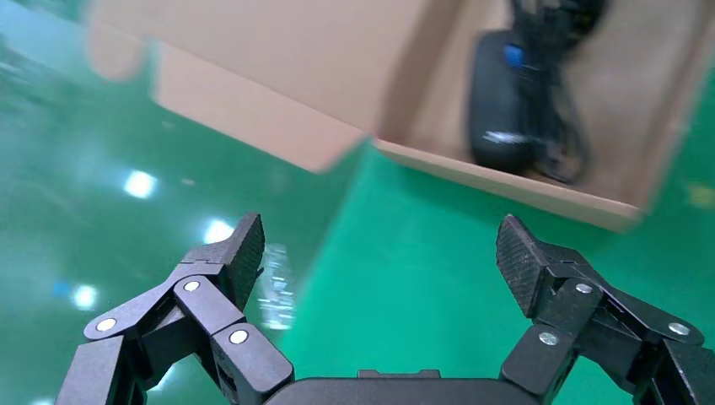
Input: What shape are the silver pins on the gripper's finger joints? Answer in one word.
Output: Round
Input: Depth of the spot at [498, 118] from the viewer, in m?
Output: 0.256 metres
Input: Which one is more distant from the lens: the surface at [680, 64] or the surface at [549, 342]?
Output: the surface at [680, 64]
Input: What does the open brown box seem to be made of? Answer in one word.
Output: Cardboard
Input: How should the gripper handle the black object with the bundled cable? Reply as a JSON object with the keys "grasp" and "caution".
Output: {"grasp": "Close the fingers gently around the solid black body", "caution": "Avoid pulling on the cable or snagging it on the side of the container"}
